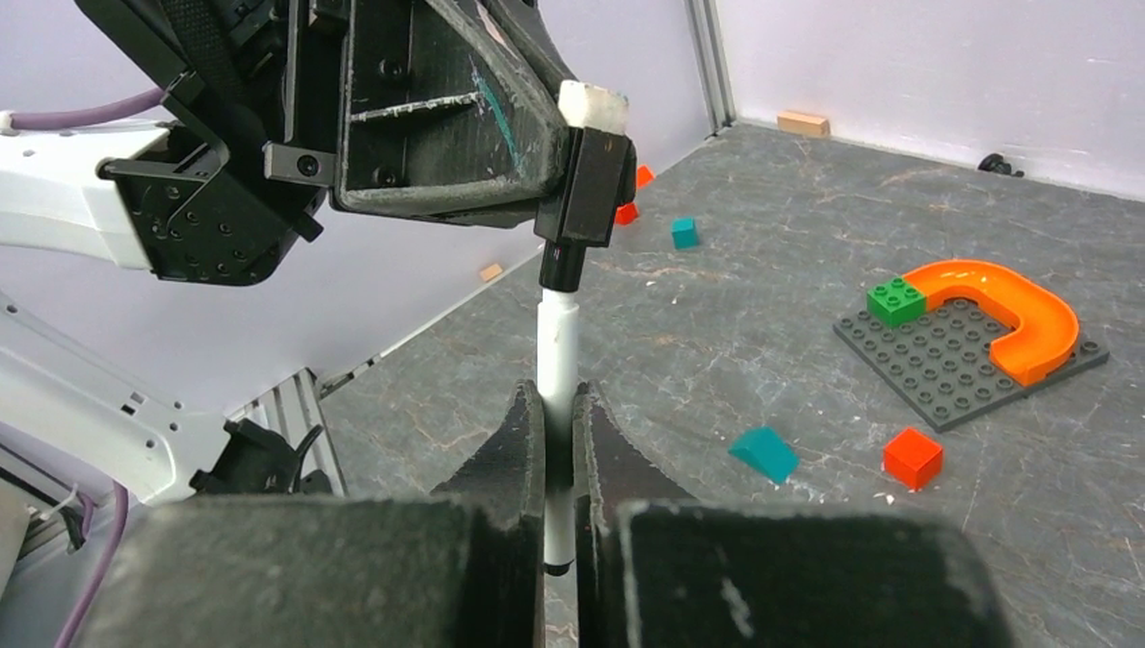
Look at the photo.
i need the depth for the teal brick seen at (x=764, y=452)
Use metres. About 0.428 m
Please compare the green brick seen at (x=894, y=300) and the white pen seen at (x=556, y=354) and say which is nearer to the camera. The white pen
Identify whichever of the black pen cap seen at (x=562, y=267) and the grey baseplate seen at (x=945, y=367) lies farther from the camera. The grey baseplate
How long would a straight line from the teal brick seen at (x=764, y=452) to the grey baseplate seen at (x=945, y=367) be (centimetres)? About 14.8 cm
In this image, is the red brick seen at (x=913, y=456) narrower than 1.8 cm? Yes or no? No
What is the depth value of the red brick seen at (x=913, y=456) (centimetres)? About 37.5 cm
